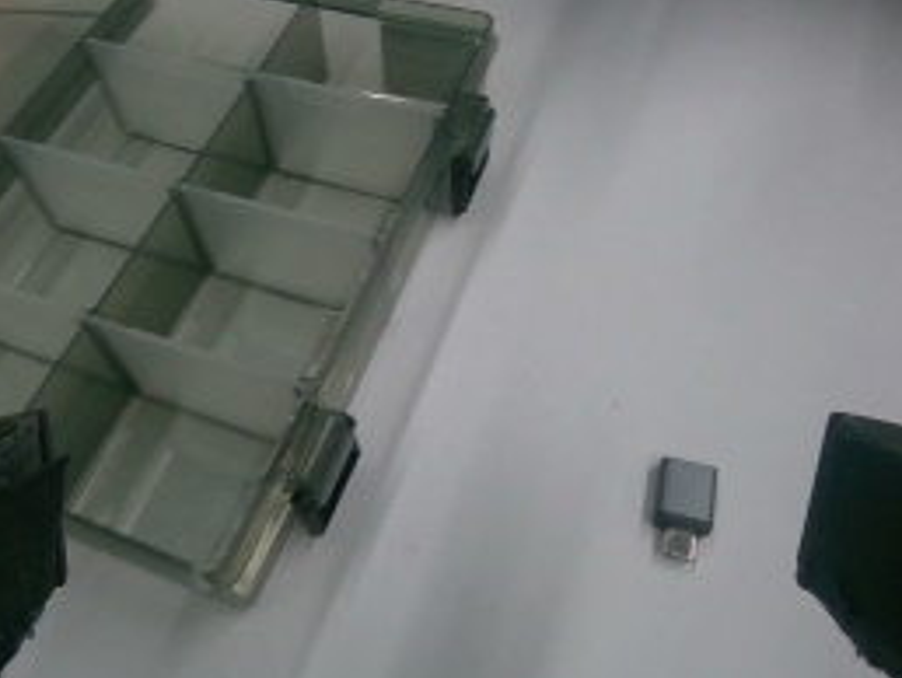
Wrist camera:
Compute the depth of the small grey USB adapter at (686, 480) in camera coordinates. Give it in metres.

Its depth is about 0.202 metres.

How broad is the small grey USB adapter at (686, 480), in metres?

Around 0.014 metres, I'd say.

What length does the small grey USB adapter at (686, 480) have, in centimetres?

Maybe 2.6 centimetres.

